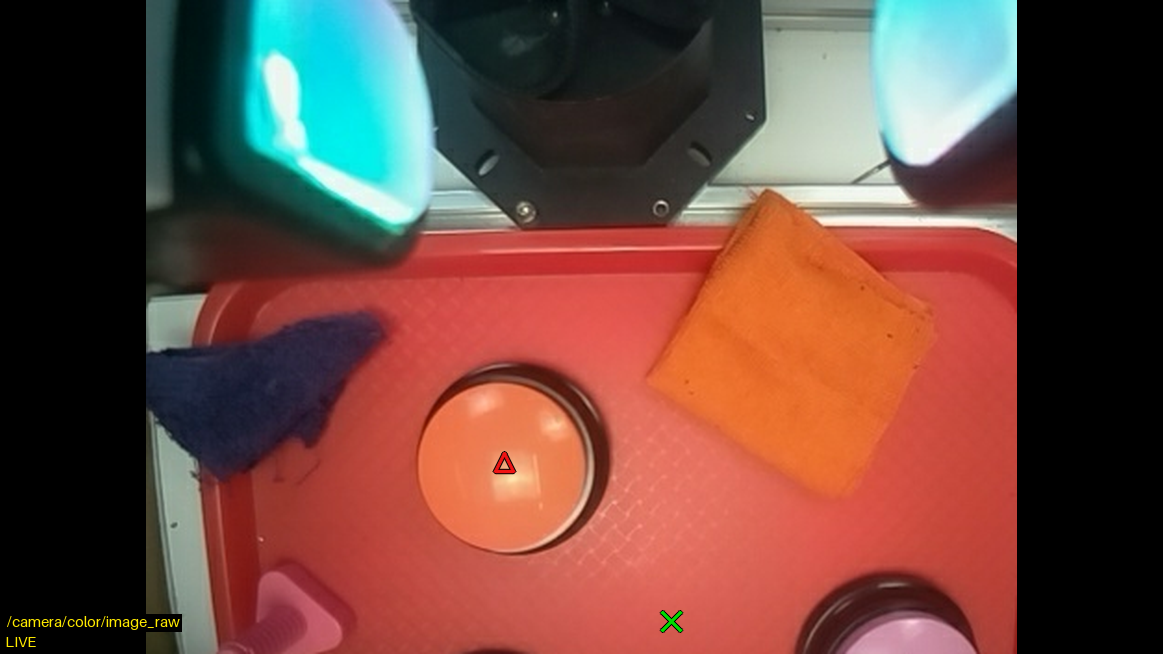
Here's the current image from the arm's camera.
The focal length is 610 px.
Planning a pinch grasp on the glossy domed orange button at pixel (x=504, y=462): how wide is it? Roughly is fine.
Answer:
75 millimetres wide.
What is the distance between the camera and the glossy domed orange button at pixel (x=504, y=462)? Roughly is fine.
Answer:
Approximately 255 millimetres.
